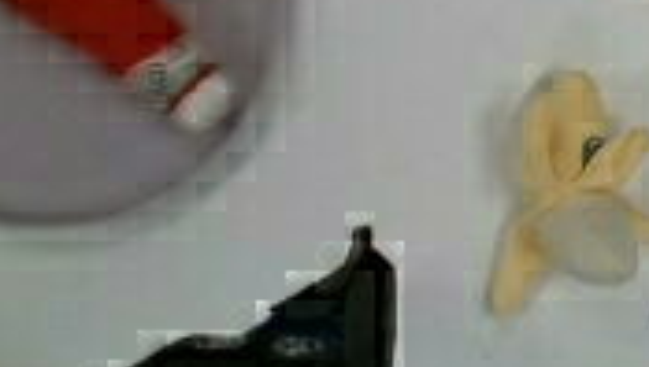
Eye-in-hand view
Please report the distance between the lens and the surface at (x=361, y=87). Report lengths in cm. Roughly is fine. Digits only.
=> 58
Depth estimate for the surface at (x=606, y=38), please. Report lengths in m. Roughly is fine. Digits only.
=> 0.57
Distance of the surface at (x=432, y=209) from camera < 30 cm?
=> No.
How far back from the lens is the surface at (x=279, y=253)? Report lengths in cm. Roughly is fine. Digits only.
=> 59
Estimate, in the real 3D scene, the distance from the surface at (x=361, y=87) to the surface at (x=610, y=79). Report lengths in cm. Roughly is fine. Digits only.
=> 13
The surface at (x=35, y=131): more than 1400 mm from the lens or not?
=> No.
